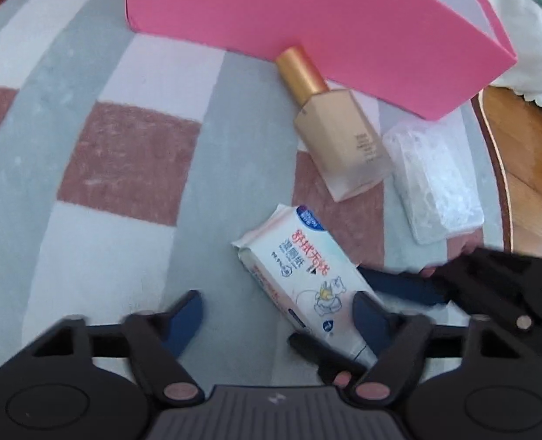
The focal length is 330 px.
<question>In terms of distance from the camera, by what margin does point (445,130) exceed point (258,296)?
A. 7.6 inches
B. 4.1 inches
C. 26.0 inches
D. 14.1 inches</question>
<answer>B. 4.1 inches</answer>
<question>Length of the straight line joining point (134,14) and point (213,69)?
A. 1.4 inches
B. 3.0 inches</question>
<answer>B. 3.0 inches</answer>
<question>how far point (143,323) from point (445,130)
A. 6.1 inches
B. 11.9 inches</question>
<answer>B. 11.9 inches</answer>
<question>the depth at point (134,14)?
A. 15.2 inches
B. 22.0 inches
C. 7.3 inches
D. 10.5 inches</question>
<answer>C. 7.3 inches</answer>
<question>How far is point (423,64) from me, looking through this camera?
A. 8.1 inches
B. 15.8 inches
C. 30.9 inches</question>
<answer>A. 8.1 inches</answer>
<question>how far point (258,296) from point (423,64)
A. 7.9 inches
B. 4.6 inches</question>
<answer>A. 7.9 inches</answer>
